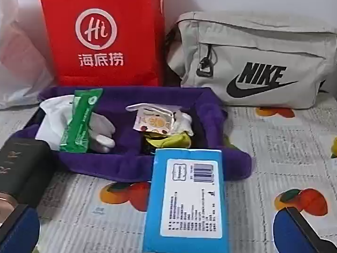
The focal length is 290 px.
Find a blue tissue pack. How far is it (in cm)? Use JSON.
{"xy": [188, 210], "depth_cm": 30.4}
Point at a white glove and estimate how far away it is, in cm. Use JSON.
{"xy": [56, 124], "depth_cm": 46.0}
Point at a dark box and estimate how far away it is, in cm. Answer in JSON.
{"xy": [14, 177], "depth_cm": 34.7}
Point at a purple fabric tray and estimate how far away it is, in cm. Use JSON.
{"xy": [122, 166], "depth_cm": 40.9}
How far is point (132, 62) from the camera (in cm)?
56.4
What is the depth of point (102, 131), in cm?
47.1
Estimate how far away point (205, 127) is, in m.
0.48
